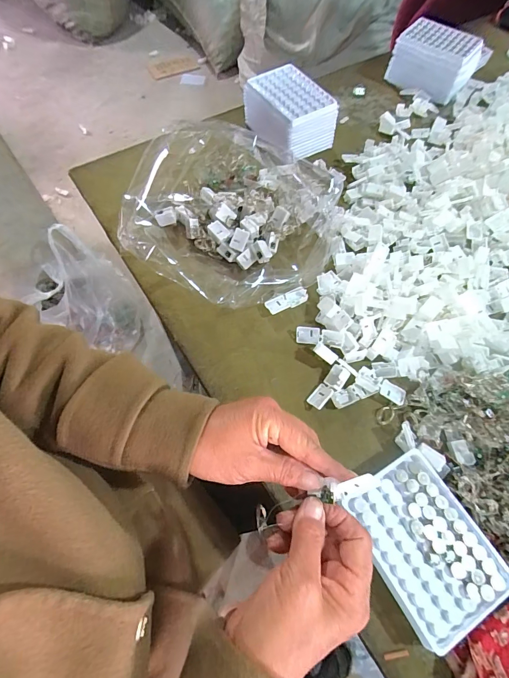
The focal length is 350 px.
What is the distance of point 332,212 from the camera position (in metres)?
0.479

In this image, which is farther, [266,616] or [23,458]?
[266,616]

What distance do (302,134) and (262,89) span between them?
0.299 feet

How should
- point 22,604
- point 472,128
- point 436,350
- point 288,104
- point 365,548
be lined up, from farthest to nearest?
point 472,128, point 288,104, point 436,350, point 365,548, point 22,604

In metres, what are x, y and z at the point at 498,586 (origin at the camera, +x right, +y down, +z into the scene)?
(0.202, 0.205, 0.290)

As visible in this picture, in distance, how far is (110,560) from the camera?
0.216 m

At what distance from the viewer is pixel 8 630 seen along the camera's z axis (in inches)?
6.56

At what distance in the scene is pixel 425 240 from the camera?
464mm

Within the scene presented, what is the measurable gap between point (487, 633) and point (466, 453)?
0.141m

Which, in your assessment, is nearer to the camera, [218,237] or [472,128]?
[218,237]

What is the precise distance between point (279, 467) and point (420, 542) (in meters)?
0.156

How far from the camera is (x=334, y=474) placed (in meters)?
0.260

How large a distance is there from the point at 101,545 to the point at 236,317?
266 mm

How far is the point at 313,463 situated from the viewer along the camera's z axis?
26.3 cm

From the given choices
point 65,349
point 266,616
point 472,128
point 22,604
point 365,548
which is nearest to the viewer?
point 22,604

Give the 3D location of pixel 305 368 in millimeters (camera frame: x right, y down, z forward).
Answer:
(58, 34, 402)

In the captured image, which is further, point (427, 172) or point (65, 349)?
point (427, 172)

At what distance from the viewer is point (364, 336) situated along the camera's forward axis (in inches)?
15.73

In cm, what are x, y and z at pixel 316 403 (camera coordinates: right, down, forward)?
(6.7, 6.9, 37.8)

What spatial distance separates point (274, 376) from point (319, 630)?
0.751ft

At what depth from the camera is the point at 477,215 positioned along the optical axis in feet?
1.537

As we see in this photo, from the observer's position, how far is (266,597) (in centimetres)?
21.6

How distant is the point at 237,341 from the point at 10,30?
2.144m
